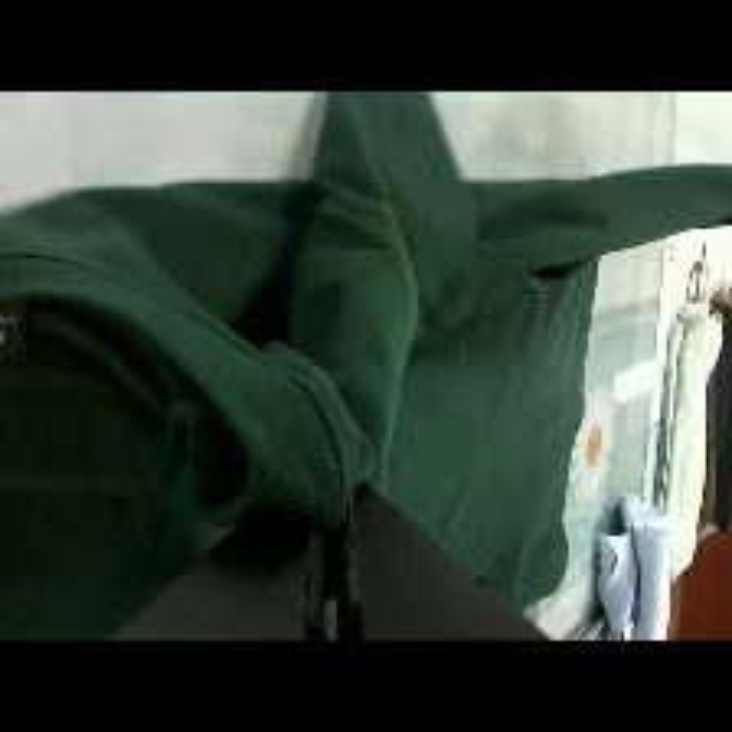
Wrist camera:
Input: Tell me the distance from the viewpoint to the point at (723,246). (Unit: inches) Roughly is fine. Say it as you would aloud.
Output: forty-three inches
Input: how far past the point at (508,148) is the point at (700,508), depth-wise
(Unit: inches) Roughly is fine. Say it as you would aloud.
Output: twenty-four inches
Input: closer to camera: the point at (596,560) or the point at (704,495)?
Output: the point at (596,560)
